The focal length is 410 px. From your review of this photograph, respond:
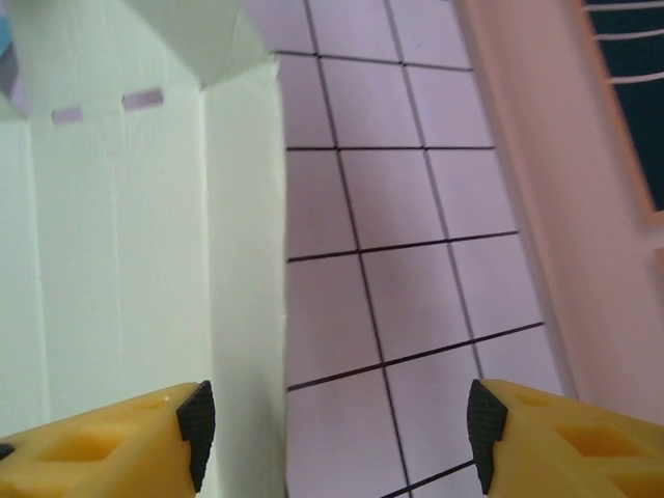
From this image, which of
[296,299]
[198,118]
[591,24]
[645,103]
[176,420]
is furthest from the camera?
[591,24]

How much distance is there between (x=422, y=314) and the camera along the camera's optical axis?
0.38 meters

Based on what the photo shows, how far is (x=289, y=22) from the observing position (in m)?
0.40

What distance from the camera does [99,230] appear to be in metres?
0.15

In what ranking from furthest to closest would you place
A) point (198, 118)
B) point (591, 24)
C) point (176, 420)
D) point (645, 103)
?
point (591, 24) → point (645, 103) → point (198, 118) → point (176, 420)

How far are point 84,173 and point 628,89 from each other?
0.44 meters

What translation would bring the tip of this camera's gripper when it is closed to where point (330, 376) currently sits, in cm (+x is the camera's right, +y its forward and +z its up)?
(-0.3, 23.6, -6.4)

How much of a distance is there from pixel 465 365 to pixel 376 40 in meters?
0.34

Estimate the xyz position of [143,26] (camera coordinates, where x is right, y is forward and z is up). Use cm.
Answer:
(-6.2, 13.4, 7.5)

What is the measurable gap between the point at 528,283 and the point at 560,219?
79mm

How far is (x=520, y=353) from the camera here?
0.41m

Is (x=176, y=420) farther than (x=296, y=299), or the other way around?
(x=296, y=299)

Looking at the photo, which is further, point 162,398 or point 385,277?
point 385,277

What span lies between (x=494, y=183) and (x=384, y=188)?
0.14 metres

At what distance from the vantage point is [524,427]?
68mm

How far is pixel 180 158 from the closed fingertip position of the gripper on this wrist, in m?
0.09

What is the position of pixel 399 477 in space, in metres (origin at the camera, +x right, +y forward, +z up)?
(0.055, 0.330, -0.182)

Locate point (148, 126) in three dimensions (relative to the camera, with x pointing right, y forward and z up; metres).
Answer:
(-0.063, 0.140, 0.044)

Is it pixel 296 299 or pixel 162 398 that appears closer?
pixel 162 398

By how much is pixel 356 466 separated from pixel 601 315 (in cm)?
28.8

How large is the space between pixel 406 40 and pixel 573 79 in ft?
0.58

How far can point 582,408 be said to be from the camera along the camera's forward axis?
74 mm

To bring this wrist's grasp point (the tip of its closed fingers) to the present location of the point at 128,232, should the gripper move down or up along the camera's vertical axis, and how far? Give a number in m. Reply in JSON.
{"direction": "up", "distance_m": 0.042}

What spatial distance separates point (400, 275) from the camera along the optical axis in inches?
14.80

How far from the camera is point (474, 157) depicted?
1.468 feet

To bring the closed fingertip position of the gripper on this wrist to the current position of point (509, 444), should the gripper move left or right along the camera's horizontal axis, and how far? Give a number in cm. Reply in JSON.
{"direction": "right", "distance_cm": 3.0}

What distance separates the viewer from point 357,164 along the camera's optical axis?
1.270ft
